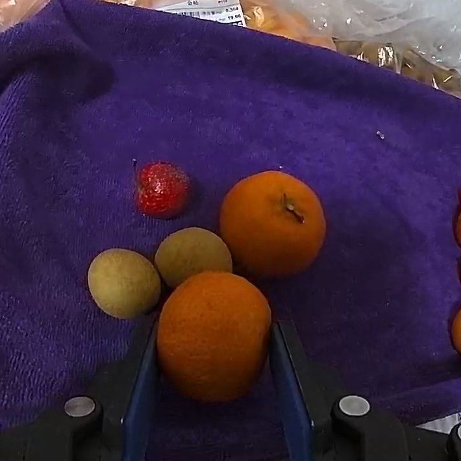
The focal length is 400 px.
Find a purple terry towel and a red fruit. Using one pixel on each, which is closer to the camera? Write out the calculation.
Purple terry towel: at (83, 90), depth ≈ 18.3 cm
Red fruit: at (162, 184), depth ≈ 15.3 cm
Depths: 15.3 < 18.3
Closer: red fruit
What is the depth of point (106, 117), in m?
0.189
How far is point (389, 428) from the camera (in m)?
0.067
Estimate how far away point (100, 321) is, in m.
0.131
